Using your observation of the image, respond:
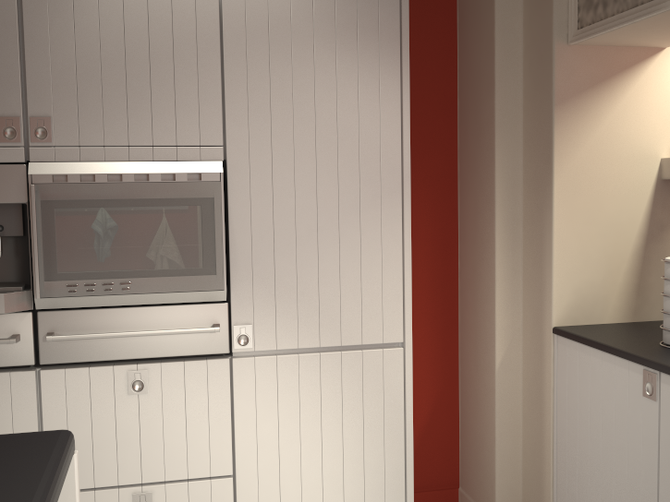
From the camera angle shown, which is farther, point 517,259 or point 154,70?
point 517,259

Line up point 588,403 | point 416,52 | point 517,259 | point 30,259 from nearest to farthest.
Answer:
point 30,259
point 588,403
point 517,259
point 416,52

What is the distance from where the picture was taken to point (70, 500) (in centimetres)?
179

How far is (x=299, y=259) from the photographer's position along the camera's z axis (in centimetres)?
285

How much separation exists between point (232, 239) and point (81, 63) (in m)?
0.74

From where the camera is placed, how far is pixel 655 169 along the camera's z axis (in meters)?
3.14

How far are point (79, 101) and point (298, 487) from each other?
4.95ft

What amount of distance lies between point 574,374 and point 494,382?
18.7 inches

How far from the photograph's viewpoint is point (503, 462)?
11.1 ft

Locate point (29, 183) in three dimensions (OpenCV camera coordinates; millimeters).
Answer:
(-967, -215, 2624)

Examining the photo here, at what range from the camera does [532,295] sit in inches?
128

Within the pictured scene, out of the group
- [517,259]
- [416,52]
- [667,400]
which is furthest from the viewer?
[416,52]

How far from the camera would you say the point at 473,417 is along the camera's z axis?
3620 millimetres

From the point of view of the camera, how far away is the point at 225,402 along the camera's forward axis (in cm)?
283

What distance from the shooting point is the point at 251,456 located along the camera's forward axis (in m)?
2.86

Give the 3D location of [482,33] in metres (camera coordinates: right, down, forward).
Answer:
(0.61, -0.90, 3.38)

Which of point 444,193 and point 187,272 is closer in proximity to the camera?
point 187,272

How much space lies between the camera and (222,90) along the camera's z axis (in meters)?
2.80

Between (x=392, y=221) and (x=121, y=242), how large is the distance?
0.93m

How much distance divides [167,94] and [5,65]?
19.8 inches

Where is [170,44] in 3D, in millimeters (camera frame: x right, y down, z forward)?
(-538, -677, 2709)

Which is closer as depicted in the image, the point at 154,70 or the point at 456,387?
the point at 154,70

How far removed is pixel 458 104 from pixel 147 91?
1529 millimetres
